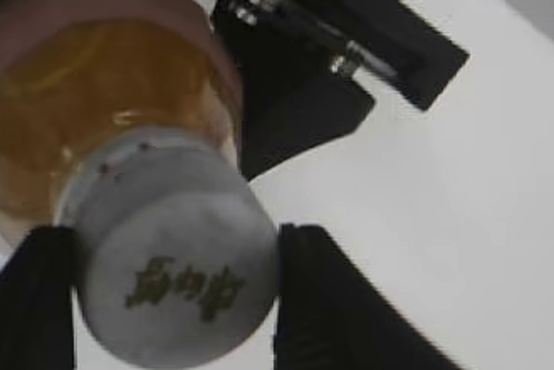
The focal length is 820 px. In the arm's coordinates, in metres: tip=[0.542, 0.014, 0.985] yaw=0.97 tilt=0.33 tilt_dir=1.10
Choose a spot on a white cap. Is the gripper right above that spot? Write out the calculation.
White cap: pixel (175, 268)
Going straight down, the gripper lands at: (178, 290)
Gap right in the picture ≈ -0.003 m
Gap up in the picture ≈ 0.009 m
Picture right, in the arm's axes = (cos(yaw), sin(yaw)) = (cos(0.97), sin(0.97)) = (0.565, 0.825)
Picture up, in the arm's axes = (-sin(yaw), cos(yaw)) = (-0.825, 0.565)
Move = gap right · picture right + gap up · picture up = -0.003 · (0.565, 0.825) + 0.009 · (-0.825, 0.565) = (-0.009, 0.003) m
New position = tip + move = (0.542, 0.014) + (-0.009, 0.003) = (0.533, 0.017) m
Length of the move = √((-0.009)² + 0.003²) = 0.009 m
Lined up (within 0.02 m)? 0.009 < 0.02, so yes
